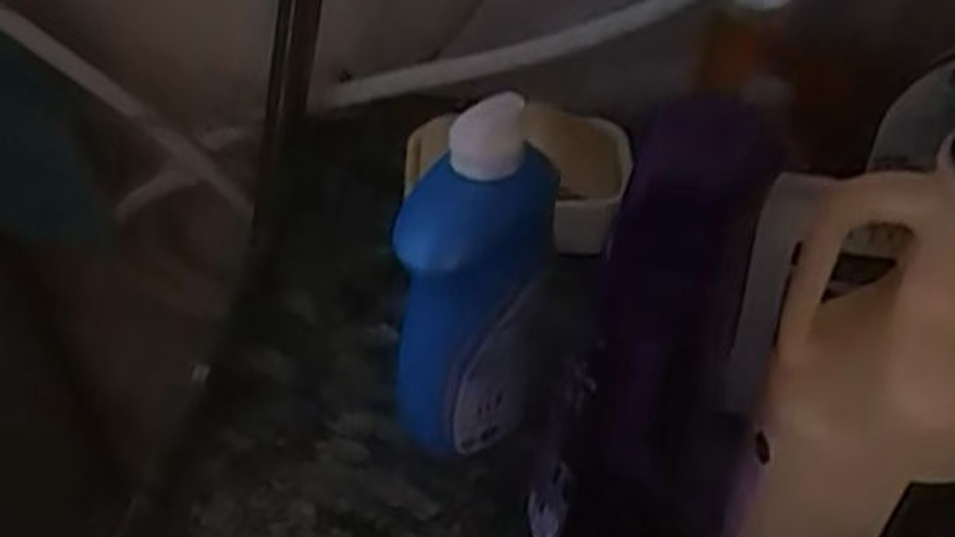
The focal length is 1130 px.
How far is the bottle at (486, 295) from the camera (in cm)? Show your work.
Edges: (491, 96), (445, 454)
Real size ≈ 17.5 cm
Size in pixels = √((491 − 445)² + (454 − 96)²) = 361 px
Distance = focal length × real size / size in pixels = 1130 × 17.5 / 361 = 54.8 cm
